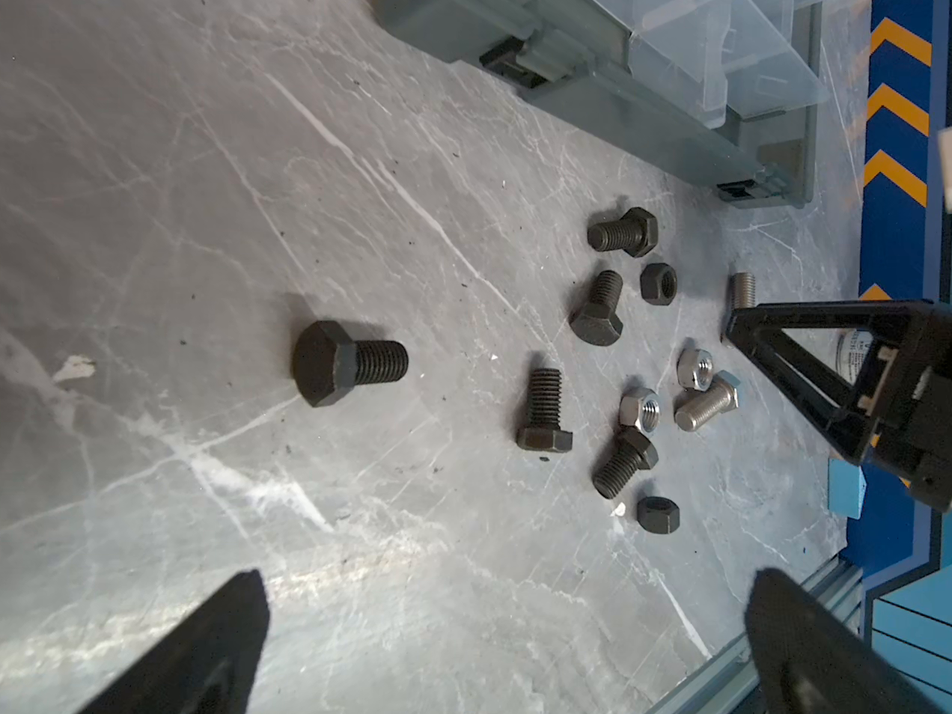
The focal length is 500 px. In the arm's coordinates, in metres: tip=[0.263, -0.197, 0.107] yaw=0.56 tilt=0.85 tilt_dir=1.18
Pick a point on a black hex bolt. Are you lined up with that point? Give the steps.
Black hex bolt: at (595, 323)
Spot straight below the gripper: (304, 478)
Gap right in the picture ≈ 0.129 m
Gap up in the picture ≈ 0.044 m
Picture right, in the arm's axes = (cos(yaw), sin(yaw)) = (cos(0.56), sin(0.56)) = (0.847, 0.531)
Picture up, in the arm's axes = (-sin(yaw), cos(yaw)) = (-0.531, 0.847)
Move = gap right * picture right + gap up * picture up = 0.129 * (0.847, 0.531) + 0.044 * (-0.531, 0.847) = (0.086, 0.106) m
Target = tip + move = (0.263, -0.197) + (0.086, 0.106) = (0.349, -0.091) m
Length of the move = sqrt(0.086^2 + 0.106^2) = 0.136 m
Lined up (within 0.02 m)? 0.136 >= 0.02, so no
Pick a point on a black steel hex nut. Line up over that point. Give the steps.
Black steel hex nut: at (659, 276)
Spot straight below the gripper: (304, 478)
Gap right in the picture ≈ 0.191 m
Gap up in the picture ≈ 0.067 m
Picture right, in the arm's axes = (cos(yaw), sin(yaw)) = (cos(0.56), sin(0.56)) = (0.847, 0.531)
Picture up, in the arm's axes = (-sin(yaw), cos(yaw)) = (-0.531, 0.847)
Move = gap right * picture right + gap up * picture up = 0.191 * (0.847, 0.531) + 0.067 * (-0.531, 0.847) = (0.126, 0.158) m
Target = tip + move = (0.263, -0.197) + (0.126, 0.158) = (0.389, -0.039) m
Length of the move = sqrt(0.126^2 + 0.158^2) = 0.202 m
Lined up to begin with (within 0.02 m)? 0.202 >= 0.02, so no
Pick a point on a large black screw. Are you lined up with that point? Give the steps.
Large black screw: at (635, 454)
Spot straight below the gripper: (304, 478)
Gap right in the picture ≈ 0.165 m
Gap up in the picture ≈ -0.021 m (measured parallel to the ground, though from here the point appears above the landing spot)
Picture right, in the arm's axes = (cos(yaw), sin(yaw)) = (cos(0.56), sin(0.56)) = (0.847, 0.531)
Picture up, in the arm's axes = (-sin(yaw), cos(yaw)) = (-0.531, 0.847)
Move = gap right * picture right + gap up * picture up = 0.165 * (0.847, 0.531) + (-0.021) * (-0.531, 0.847) = (0.151, 0.070) m
Target = tip + move = (0.263, -0.197) + (0.151, 0.070) = (0.414, -0.127) m
Length of the move = sqrt(0.151^2 + 0.070^2) = 0.166 m
Lined up (within 0.02 m)? 0.166 >= 0.02, so no
